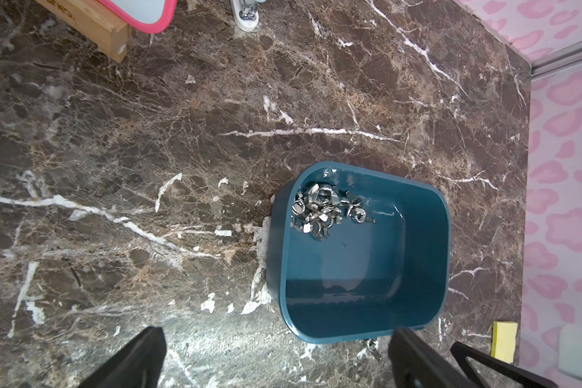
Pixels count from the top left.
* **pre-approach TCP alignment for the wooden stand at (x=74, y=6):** 13.3 centimeters left, then 12.6 centimeters up
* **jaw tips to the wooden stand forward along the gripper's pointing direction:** 13.3 centimeters
